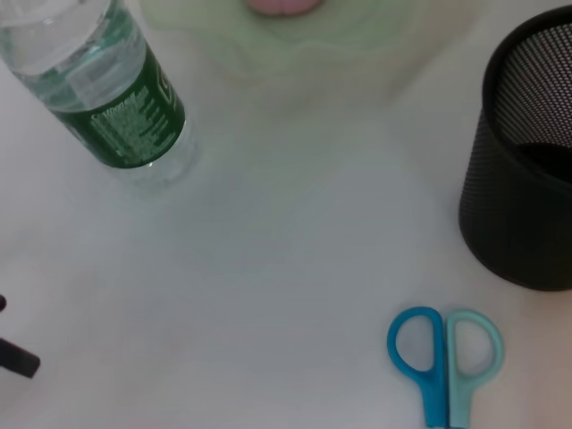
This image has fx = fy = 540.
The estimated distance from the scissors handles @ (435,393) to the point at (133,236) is 18.8 cm.
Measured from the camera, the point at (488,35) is 34.1 cm away.
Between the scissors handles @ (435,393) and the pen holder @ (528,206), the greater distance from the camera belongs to the scissors handles.
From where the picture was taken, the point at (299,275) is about 29.3 cm away.
